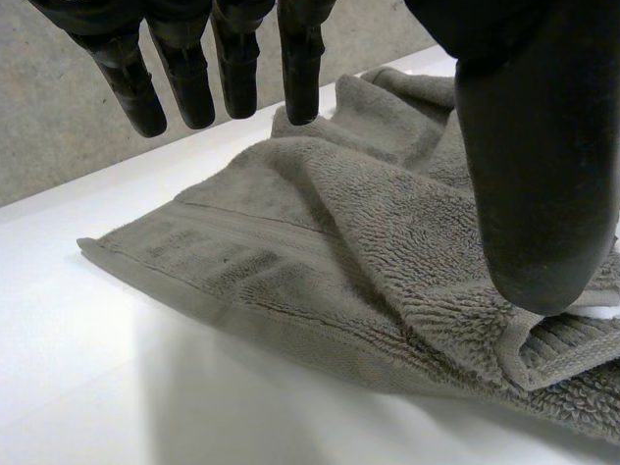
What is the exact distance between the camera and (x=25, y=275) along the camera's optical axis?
13.59 inches

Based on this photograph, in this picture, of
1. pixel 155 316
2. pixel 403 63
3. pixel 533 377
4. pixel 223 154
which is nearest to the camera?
pixel 533 377

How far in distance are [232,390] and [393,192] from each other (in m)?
0.128

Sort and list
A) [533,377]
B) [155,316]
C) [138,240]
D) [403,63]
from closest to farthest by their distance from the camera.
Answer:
[533,377] < [155,316] < [138,240] < [403,63]

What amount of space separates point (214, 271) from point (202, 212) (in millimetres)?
109

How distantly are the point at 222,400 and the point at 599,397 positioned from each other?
0.482 ft

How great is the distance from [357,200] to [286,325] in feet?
0.254

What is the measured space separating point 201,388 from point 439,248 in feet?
0.433

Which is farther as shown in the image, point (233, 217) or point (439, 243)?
point (233, 217)

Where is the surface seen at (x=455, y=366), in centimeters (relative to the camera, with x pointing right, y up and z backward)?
(5.2, -4.8, -13.7)

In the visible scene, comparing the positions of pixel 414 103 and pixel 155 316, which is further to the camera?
pixel 414 103

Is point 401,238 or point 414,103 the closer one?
point 401,238

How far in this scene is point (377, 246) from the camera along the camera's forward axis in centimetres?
18.4

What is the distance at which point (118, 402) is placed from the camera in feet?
0.632

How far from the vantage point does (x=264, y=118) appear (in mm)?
691

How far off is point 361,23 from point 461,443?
842 millimetres

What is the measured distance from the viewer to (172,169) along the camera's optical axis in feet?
1.792

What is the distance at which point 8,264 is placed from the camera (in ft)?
1.244

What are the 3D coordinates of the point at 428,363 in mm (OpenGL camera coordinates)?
(45, -50, -144)

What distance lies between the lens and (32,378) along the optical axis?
0.223 metres

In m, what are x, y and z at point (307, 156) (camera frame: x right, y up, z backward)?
(-0.002, 0.057, -0.291)

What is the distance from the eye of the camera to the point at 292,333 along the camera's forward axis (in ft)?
0.630

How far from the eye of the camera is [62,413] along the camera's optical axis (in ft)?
0.639
